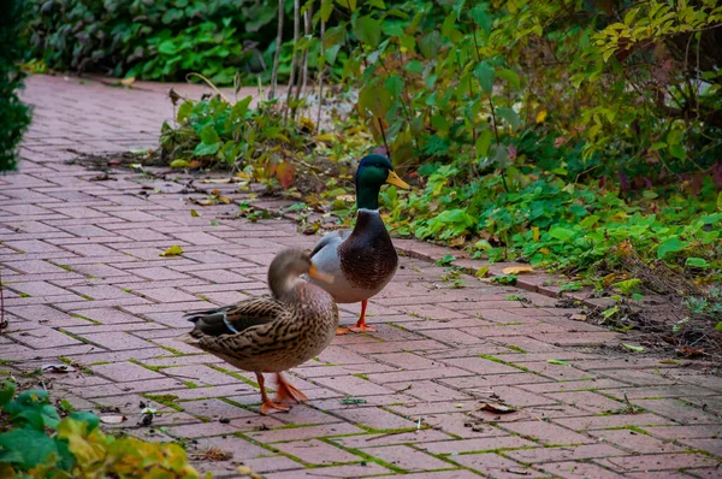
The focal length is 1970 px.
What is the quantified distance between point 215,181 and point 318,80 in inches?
112

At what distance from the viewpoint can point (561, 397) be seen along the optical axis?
8255 mm

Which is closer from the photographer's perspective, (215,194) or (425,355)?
(425,355)

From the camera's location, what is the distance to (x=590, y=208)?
13.6 meters

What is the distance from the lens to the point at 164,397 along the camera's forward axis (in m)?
8.02

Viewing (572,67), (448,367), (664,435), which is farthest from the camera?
(572,67)

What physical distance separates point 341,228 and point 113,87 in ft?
40.8

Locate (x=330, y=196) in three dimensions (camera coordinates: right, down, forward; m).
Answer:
(-0.24, -0.33, 15.35)

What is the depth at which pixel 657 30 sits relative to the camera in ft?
39.6

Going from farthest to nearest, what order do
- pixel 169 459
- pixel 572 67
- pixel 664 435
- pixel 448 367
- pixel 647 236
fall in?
pixel 572 67 → pixel 647 236 → pixel 448 367 → pixel 664 435 → pixel 169 459

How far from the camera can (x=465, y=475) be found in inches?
266

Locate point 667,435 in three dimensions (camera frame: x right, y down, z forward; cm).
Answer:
(116, 74, 749)

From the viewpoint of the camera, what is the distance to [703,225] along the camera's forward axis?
1220 cm

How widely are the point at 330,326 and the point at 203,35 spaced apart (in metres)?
18.8

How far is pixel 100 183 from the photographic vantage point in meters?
16.0

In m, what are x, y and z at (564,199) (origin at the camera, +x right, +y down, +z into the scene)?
(1.39, -0.27, 13.41)

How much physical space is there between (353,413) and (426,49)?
20.8 ft

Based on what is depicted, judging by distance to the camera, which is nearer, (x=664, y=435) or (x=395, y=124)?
(x=664, y=435)

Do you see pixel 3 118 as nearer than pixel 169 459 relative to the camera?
No

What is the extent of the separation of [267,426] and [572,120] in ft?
28.7

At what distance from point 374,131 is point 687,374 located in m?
6.95

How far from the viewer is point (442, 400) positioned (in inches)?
321

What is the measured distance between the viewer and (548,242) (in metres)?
12.4
